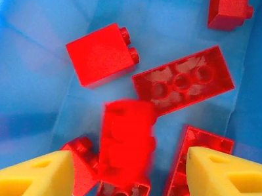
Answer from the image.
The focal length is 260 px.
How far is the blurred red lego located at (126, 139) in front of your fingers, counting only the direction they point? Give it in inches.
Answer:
1.8 inches
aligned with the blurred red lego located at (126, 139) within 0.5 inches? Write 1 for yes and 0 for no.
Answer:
0
